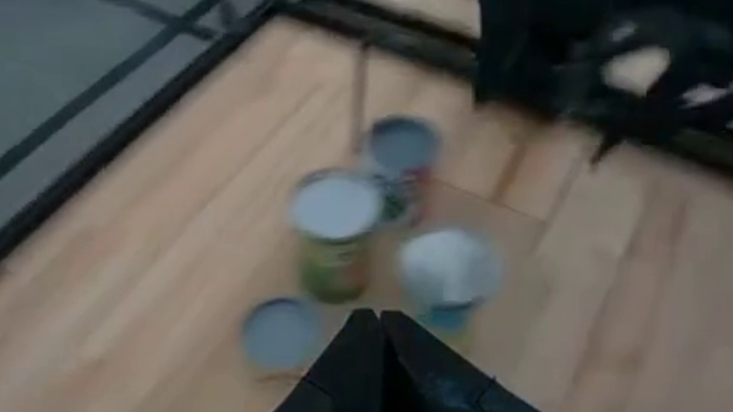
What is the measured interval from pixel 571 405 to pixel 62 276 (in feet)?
1.600

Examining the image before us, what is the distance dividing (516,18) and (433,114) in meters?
0.406

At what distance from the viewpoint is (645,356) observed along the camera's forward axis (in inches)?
20.69

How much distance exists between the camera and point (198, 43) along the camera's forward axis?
88.69 inches

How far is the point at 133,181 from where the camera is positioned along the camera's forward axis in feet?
2.033

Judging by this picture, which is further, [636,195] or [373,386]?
[636,195]

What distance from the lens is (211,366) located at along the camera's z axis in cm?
49.1

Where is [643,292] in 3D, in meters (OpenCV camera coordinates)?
(0.270, 0.085, 0.568)

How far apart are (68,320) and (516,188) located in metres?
0.479

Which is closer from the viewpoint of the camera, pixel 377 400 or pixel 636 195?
pixel 377 400

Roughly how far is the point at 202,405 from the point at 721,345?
18.67 inches

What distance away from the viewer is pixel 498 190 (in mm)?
641

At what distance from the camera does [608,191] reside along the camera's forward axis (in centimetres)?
64.9

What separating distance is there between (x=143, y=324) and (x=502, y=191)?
0.396 m

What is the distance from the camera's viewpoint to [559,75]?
2.330ft

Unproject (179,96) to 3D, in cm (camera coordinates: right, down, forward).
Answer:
(-23.4, -13.6, 71.0)

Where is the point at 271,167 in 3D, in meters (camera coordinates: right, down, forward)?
(-0.108, -0.043, 0.643)

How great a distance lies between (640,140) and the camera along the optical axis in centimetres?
69.8

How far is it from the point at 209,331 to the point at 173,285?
63mm

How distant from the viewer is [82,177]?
0.608 metres

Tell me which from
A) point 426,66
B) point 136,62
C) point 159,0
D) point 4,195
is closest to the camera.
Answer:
point 426,66

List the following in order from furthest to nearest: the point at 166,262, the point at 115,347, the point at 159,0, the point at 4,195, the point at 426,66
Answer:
the point at 159,0, the point at 4,195, the point at 426,66, the point at 166,262, the point at 115,347

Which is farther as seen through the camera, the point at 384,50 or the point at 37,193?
the point at 384,50
